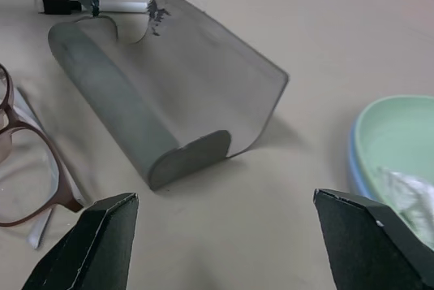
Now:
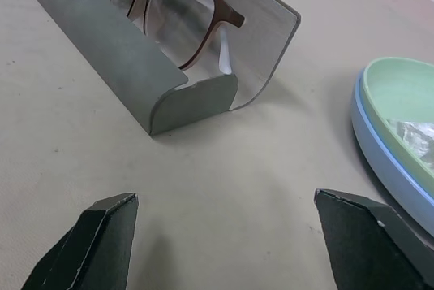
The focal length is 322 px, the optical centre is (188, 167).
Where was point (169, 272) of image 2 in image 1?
out of view
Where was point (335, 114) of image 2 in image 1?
[335, 153]
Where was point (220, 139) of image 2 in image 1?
[215, 189]
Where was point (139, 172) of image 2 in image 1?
[139, 226]
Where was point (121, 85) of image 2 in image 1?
[125, 148]
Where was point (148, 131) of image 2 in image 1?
[149, 186]
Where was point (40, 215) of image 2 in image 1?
hidden
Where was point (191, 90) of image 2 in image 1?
[183, 151]
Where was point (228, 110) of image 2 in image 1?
[225, 158]
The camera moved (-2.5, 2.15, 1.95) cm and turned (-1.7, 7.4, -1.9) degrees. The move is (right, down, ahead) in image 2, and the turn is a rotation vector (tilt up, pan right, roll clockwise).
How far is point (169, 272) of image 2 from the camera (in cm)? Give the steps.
In image 1: out of view, so can't triangulate
Depth by eye ≈ 11.5 cm
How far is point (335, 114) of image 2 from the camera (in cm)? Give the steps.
In image 1: (335, 153)
Lens distortion: small
With the camera's turn undone = (335, 153) rotated by (1.7, -7.4, 1.9) degrees = (288, 148)
Disparity in x = 288 - 335 = -47 px
Pixels from centre = 288 - 188 = 100 px
Depth = (focal length × move right - pixels from centre × move ahead) / disparity = (322 × (-2.5) - 100 × 1.95) / (-47) = (-805 - 195) / (-47) = -1000 / (-47) = 21.3 cm
